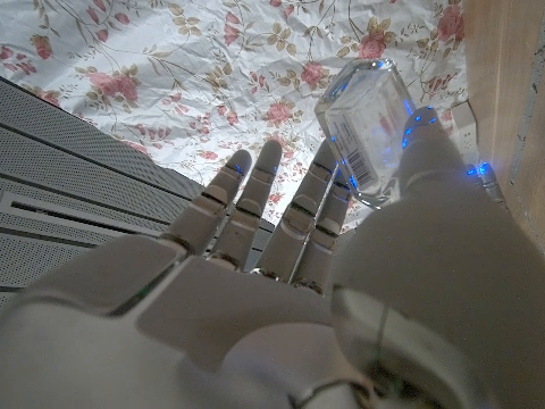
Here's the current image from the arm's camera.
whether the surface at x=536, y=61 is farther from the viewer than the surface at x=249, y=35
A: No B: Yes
A

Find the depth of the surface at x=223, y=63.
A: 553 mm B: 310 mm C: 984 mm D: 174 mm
A

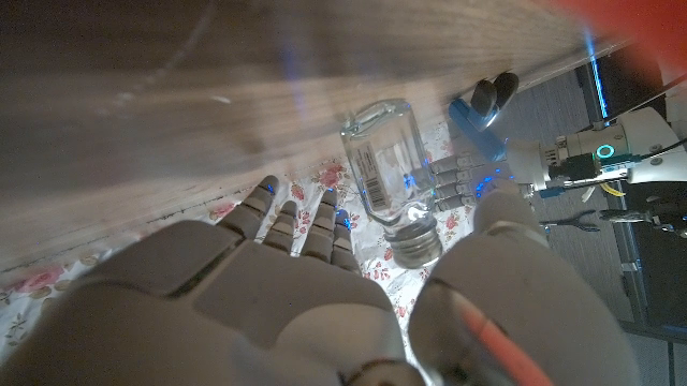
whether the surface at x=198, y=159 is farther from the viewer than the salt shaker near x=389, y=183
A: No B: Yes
A

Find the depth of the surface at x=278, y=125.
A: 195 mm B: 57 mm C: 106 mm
C

